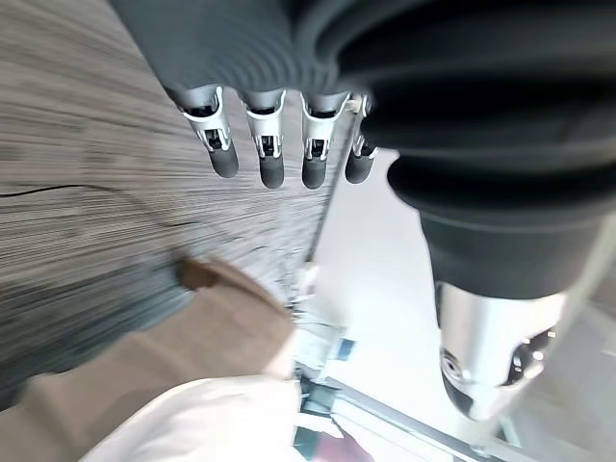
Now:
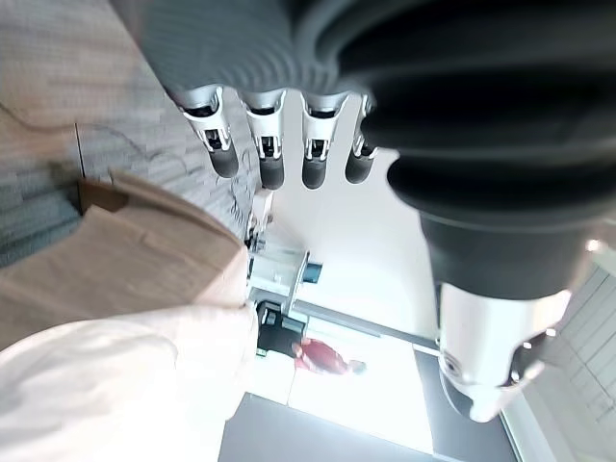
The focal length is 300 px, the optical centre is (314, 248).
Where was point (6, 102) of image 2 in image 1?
[158, 209]
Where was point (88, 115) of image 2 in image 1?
[201, 215]
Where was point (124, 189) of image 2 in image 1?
[218, 271]
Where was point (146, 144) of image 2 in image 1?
[231, 232]
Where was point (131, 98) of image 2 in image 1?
[229, 202]
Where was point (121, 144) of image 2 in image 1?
[216, 233]
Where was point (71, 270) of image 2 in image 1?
[187, 336]
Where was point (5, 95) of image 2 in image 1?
[159, 205]
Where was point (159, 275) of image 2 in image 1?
[241, 346]
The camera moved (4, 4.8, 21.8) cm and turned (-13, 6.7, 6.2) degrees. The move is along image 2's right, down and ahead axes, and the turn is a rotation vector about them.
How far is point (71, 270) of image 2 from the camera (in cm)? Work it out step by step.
In image 1: (187, 336)
Lens distortion: small
With the camera's turn undone = (187, 336) rotated by (13, -6.7, -6.2) degrees = (157, 283)
Disparity in x = 157 - 71 = 86 px
Pixels from centre = 157 - 314 = -157 px
Depth = (focal length * move right - pixels from centre * move ahead) / disparity = (300 * 4 - (-157) * 21.8) / 86 = (1200 - (-3422.6)) / 86 = 4622.6 / 86 = 53.8 cm
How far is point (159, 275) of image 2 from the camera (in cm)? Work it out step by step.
In image 1: (241, 346)
Lens distortion: small
With the camera's turn undone = (241, 346) rotated by (13, -6.7, -6.2) degrees = (215, 286)
Disparity in x = 215 - 159 = 56 px
Pixels from centre = 215 - 314 = -99 px
Depth = (focal length * move right - pixels from centre * move ahead) / disparity = (300 * 4 - (-99) * 21.8) / 56 = (1200 - (-2158.2)) / 56 = 3358.2 / 56 = 60.0 cm
